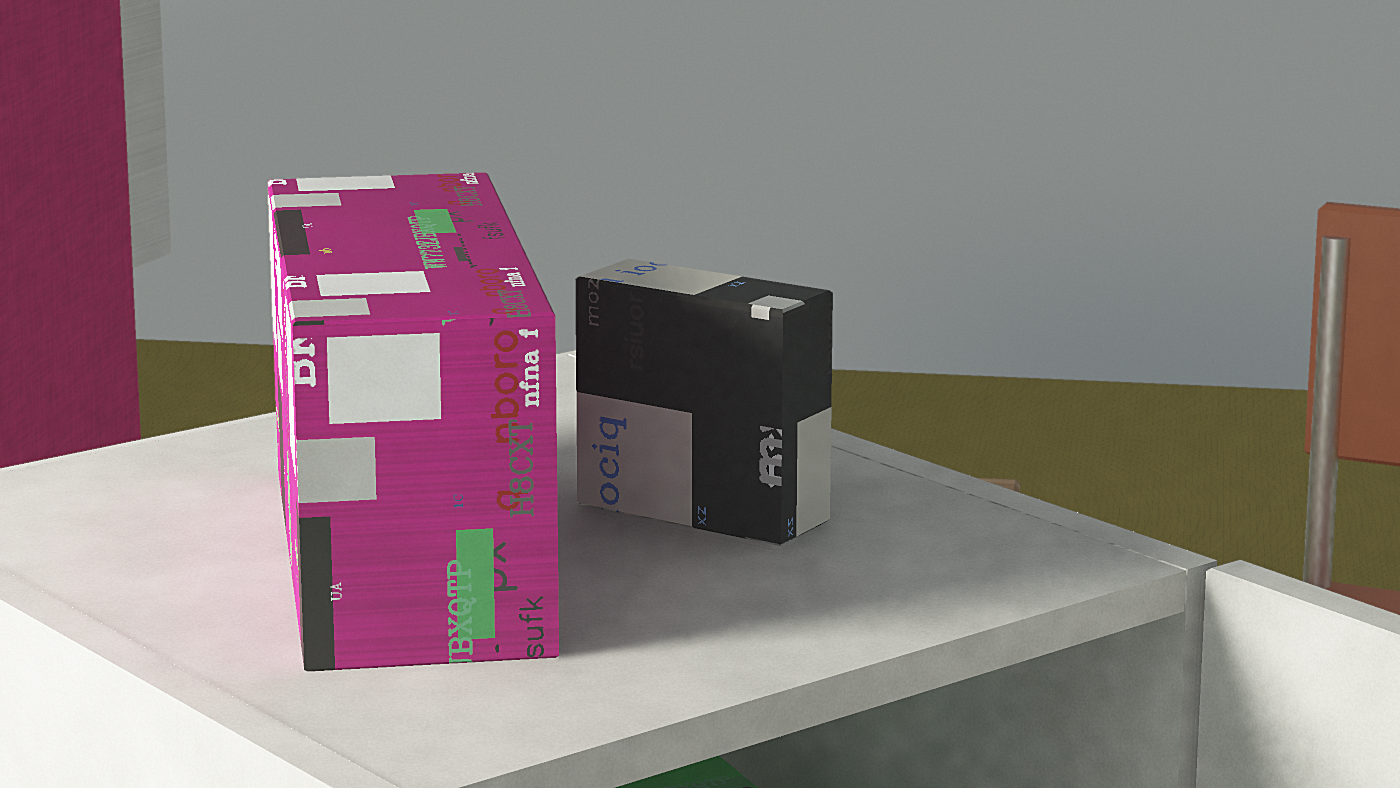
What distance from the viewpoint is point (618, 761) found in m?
0.805

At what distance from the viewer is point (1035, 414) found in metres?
5.481

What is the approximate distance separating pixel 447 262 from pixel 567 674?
0.119 meters

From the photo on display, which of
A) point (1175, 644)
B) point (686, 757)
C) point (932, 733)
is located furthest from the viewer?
point (932, 733)

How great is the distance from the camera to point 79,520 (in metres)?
0.968

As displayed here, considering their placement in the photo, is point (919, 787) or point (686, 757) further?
point (919, 787)

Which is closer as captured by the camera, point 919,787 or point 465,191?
point 465,191

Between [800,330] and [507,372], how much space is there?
0.424 ft

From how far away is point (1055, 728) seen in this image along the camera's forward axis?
0.981 m

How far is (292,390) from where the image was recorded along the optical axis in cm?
84.3

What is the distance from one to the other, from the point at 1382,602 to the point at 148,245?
3.751m

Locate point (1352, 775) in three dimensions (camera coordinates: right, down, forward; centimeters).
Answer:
(18.0, 10.5, 89.7)

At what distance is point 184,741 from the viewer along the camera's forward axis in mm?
828

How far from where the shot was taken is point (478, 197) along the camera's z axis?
3.148ft

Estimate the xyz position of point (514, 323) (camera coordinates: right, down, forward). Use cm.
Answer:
(-4.7, -1.8, 83.0)

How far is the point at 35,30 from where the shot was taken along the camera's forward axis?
245.3 centimetres

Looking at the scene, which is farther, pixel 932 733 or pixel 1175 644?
pixel 932 733

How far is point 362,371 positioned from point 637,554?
5.53 inches

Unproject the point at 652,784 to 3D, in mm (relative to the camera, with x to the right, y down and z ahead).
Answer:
(-15, 124, 1032)

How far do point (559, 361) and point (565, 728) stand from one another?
341mm

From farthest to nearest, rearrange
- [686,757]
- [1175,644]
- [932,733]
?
[932,733]
[1175,644]
[686,757]

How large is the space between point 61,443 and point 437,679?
1762 mm

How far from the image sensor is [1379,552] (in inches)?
188.80
